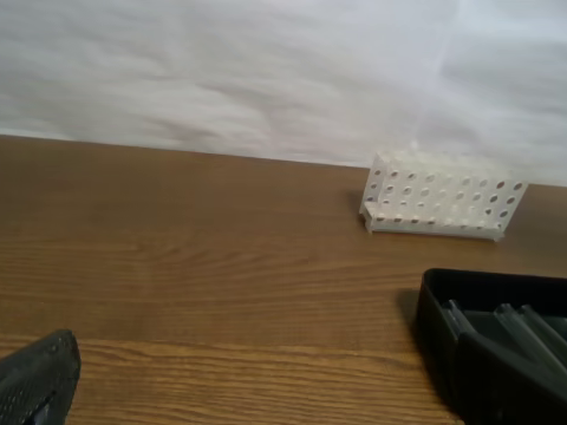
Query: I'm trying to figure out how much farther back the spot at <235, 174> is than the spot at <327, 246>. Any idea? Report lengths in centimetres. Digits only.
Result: 12.4
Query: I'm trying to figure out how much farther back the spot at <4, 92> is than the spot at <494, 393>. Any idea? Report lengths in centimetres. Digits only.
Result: 46.8
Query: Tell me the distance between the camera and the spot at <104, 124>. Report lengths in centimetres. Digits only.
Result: 58.5
